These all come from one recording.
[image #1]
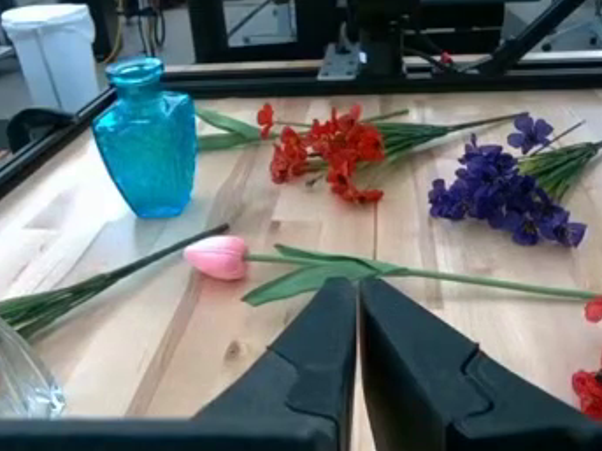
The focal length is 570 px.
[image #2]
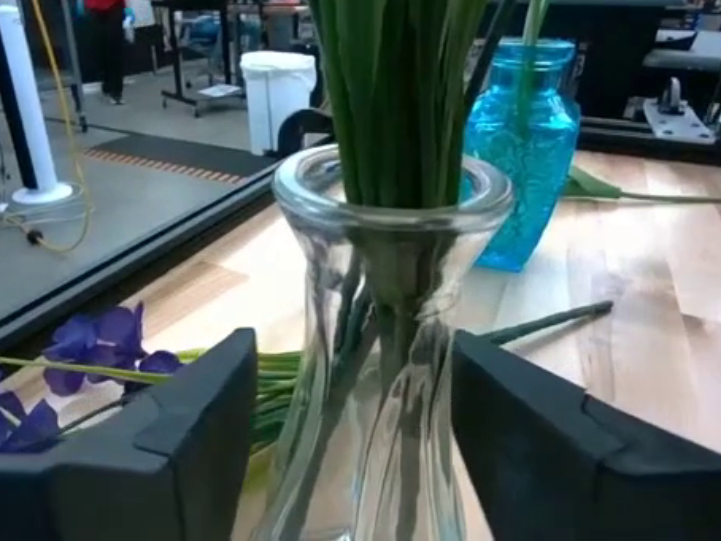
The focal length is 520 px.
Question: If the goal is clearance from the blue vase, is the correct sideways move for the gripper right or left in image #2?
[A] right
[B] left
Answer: [B]

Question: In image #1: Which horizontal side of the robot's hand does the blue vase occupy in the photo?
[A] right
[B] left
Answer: [B]

